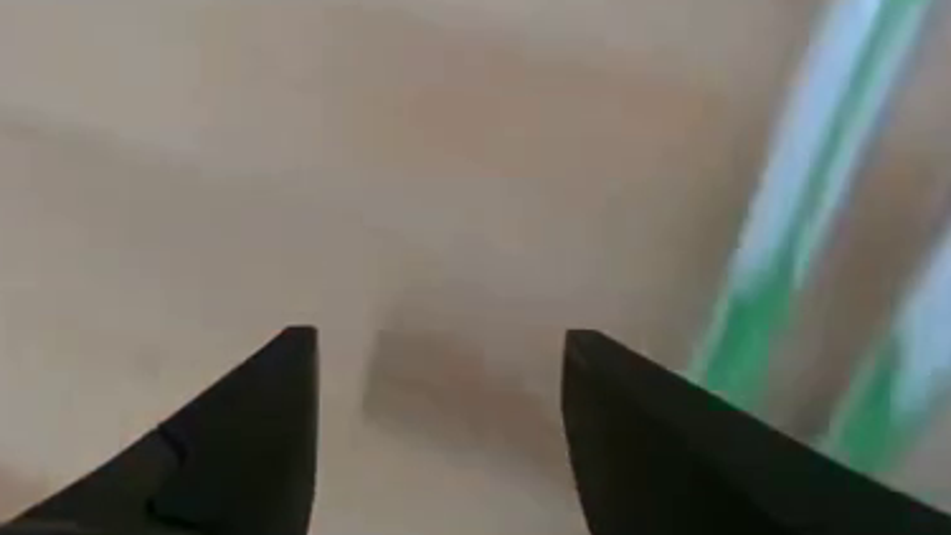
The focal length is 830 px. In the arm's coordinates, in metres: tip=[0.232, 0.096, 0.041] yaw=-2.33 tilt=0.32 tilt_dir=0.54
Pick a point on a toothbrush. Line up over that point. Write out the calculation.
Toothbrush: pixel (866, 39)
Going straight down, the gripper lands at: (506, 238)
Error right in the image ≈ 0.058 m
Error up in the image ≈ 0.040 m
Image right, in the arm's axes = (cos(yaw), sin(yaw)) = (cos(-2.33), sin(-2.33)) = (-0.688, -0.725)
Image up, in the arm's axes = (-sin(yaw), cos(yaw)) = (0.725, -0.688)
Move = error right × image right + error up × image up = 0.058 × (-0.688, -0.725) + 0.040 × (0.725, -0.688) = (-0.011, -0.070) m
New position = tip + move = (0.232, 0.096) + (-0.011, -0.070) = (0.221, 0.026) m
Length of the move = √((-0.011)² + (-0.070)²) = 0.071 m
Lined up already (within 0.02 m)? 0.071 ≥ 0.02, so no
